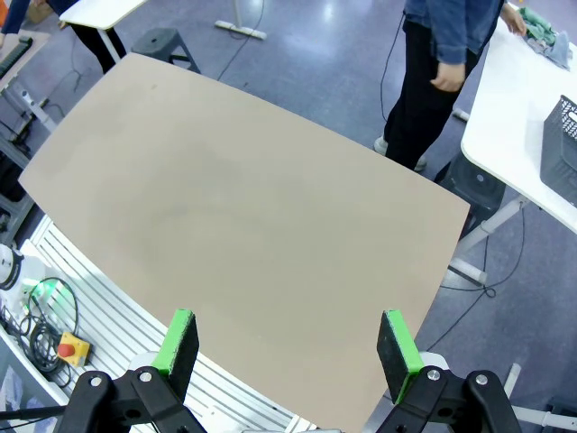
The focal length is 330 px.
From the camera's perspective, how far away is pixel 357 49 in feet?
7.029

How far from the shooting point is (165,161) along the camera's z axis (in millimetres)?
778

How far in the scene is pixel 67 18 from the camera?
3.820ft

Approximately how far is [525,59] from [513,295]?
1.212 metres

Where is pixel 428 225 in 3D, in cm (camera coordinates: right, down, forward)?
(31.3, 0.7, 69.3)

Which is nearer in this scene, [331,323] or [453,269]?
[331,323]

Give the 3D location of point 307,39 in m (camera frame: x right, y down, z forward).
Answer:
(0.135, -1.390, 2.198)

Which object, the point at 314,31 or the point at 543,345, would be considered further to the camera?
the point at 314,31

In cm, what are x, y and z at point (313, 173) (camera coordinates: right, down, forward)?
(5.4, -11.4, 74.8)

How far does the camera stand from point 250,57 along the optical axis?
7.016 feet

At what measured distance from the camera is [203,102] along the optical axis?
845mm

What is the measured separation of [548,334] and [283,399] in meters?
1.712

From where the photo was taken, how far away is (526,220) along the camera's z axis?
1612 mm

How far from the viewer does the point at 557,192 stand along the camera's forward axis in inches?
27.81

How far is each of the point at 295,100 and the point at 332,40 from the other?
0.712m

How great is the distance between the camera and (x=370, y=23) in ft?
7.445

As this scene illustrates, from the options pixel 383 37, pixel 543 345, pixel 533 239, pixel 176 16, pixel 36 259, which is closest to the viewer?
pixel 36 259

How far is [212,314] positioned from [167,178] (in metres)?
0.351

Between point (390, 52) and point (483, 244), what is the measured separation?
1.520m

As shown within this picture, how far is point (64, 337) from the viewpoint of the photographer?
2.249ft

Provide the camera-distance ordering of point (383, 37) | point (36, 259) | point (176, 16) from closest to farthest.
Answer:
point (36, 259)
point (383, 37)
point (176, 16)

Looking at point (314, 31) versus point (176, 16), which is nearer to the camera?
point (314, 31)

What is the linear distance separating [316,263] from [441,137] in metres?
1.588
